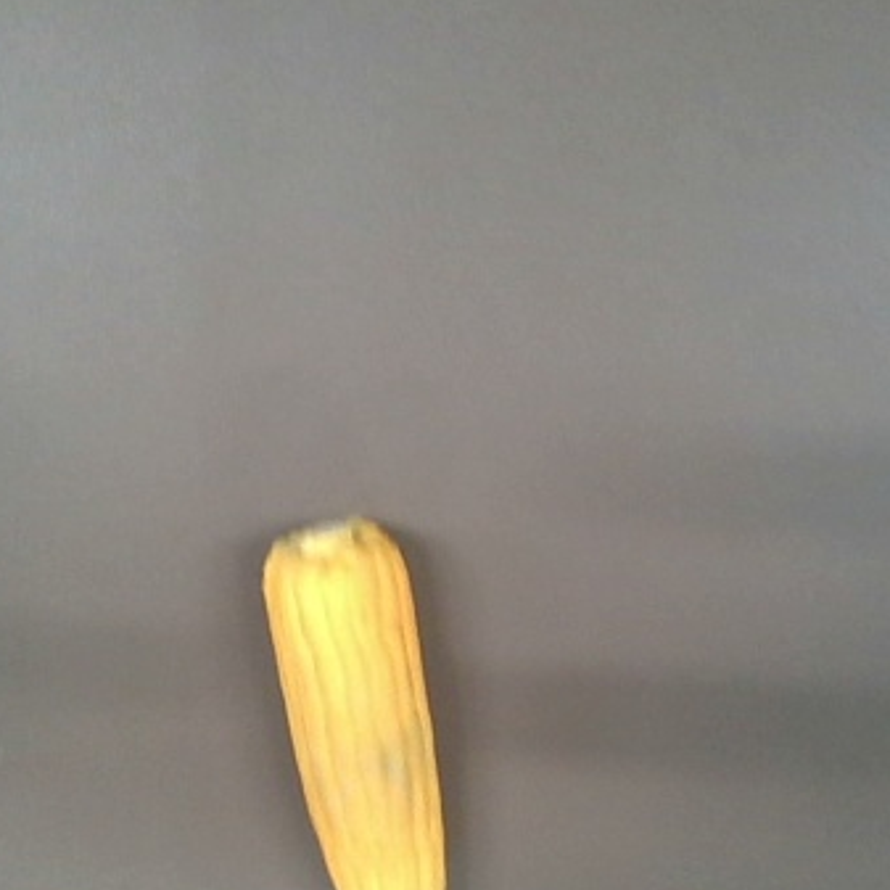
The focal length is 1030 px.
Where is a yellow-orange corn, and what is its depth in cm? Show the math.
Location: (339, 587)
Endpoints: (298, 751), (430, 726)
Apparent size = √((430 - 298)² + (751 - 726)²) = 134 px
Real size ≈ 4.6 cm
Distance from the camera = focal length · real size / apparent size = 1030 · 4.6 / 134 = 35.4 cm
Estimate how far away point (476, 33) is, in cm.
31.9
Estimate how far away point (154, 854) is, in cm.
40.5
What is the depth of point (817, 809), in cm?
38.4
